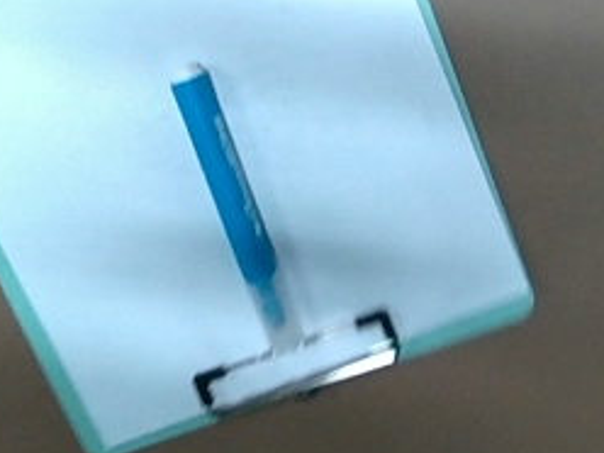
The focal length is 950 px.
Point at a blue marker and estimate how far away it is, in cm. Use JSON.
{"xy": [193, 86], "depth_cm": 38.8}
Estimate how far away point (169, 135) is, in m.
0.408
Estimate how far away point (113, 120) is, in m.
0.407
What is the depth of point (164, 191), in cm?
41.4
